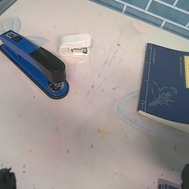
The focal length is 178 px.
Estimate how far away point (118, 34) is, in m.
0.437
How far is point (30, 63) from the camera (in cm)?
29.9
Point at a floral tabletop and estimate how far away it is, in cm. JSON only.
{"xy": [42, 146], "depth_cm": 25.9}
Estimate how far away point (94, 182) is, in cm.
24.7
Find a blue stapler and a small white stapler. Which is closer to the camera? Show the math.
Blue stapler: pixel (33, 64), depth: about 29.5 cm
Small white stapler: pixel (74, 44), depth: about 34.7 cm
Compare the depths: 29.5 < 34.7
Closer: blue stapler
